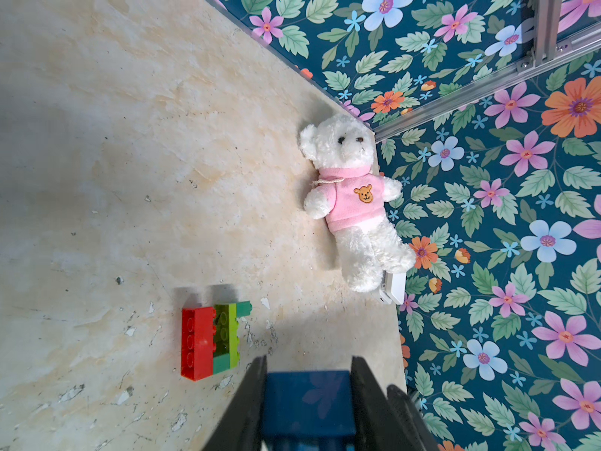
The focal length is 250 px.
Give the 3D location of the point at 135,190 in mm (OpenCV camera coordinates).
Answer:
(-168, -33, 266)

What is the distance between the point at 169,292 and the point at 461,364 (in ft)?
2.349

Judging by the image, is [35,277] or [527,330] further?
[527,330]

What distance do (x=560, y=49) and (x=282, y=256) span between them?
69.4 cm

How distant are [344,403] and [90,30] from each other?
1.223ft

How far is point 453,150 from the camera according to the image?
2.175ft

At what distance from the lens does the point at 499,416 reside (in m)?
0.572

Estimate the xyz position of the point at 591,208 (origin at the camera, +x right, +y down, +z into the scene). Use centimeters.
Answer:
(59.0, -3.3, 48.1)

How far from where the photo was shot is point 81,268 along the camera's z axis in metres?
0.226

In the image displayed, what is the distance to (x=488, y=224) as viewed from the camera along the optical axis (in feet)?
1.978

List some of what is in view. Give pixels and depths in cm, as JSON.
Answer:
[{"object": "red brick", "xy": [197, 342], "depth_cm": 25.5}, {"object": "lime brick", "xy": [224, 330], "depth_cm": 28.8}, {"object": "blue brick", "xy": [306, 403], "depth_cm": 7.7}, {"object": "orange bear-face badge", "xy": [364, 194], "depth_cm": 45.2}]

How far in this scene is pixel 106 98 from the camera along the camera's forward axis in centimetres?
26.2

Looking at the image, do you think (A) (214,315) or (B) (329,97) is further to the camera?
(B) (329,97)

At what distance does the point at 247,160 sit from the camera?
37.9 centimetres

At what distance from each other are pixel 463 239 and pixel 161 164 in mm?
688

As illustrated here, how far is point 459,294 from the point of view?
0.642m

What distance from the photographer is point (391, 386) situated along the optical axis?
76mm

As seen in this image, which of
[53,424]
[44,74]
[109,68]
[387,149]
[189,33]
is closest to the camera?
[53,424]
